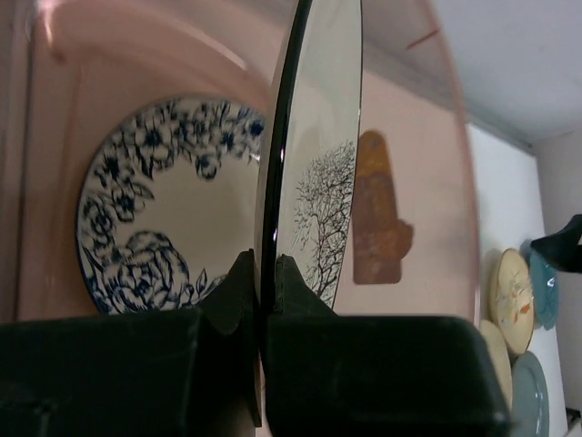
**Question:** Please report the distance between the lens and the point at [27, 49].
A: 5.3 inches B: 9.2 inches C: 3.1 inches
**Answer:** B: 9.2 inches

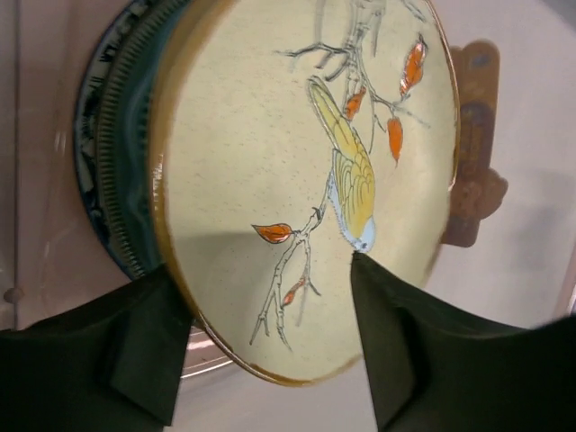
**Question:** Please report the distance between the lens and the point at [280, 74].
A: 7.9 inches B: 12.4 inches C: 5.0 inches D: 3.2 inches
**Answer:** C: 5.0 inches

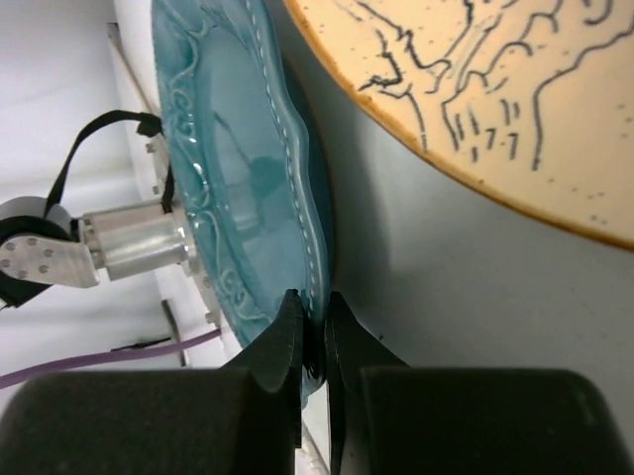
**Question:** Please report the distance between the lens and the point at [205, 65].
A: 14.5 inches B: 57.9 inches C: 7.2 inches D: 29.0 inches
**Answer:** C: 7.2 inches

